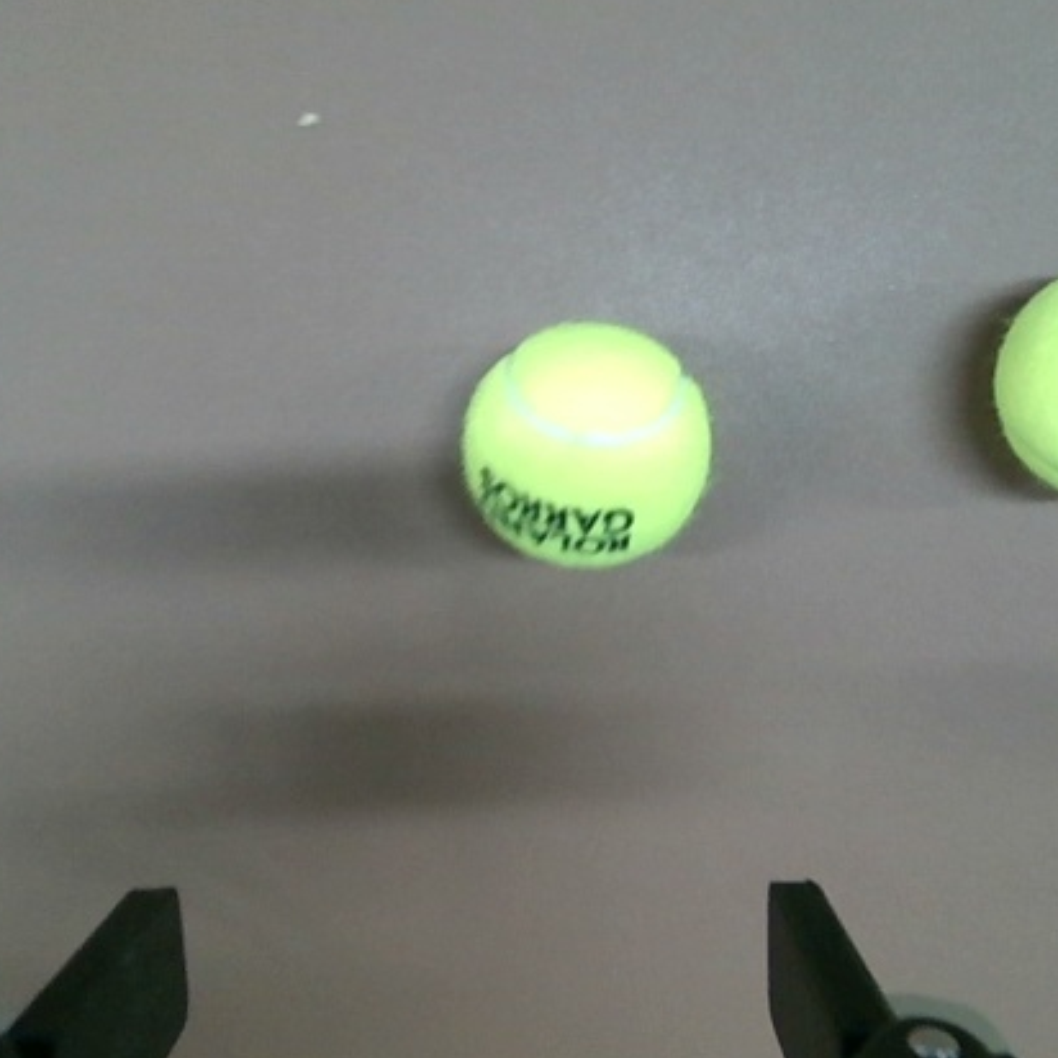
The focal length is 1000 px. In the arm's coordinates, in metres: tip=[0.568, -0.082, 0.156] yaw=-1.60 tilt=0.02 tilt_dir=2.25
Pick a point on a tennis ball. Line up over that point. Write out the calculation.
Tennis ball: at (584, 424)
Going straight down, the gripper lands at: (512, 666)
Gap right in the picture ≈ 0.022 m
Gap up in the picture ≈ 0.078 m
Picture right, in the arm's axes = (cos(yaw), sin(yaw)) = (cos(-1.60), sin(-1.60)) = (-0.029, -1.000)
Picture up, in the arm's axes = (-sin(yaw), cos(yaw)) = (1.000, -0.029)
Move = gap right × picture right + gap up × picture up = 0.022 × (-0.029, -1.000) + 0.078 × (1.000, -0.029) = (0.077, -0.024) m
Target = tip + move = (0.568, -0.082) + (0.077, -0.024) = (0.645, -0.106) m
Distance to move = √(0.077² + (-0.024)²) = 0.081 m
Lined up to begin with (within 0.02 m)? 0.081 ≥ 0.02, so no
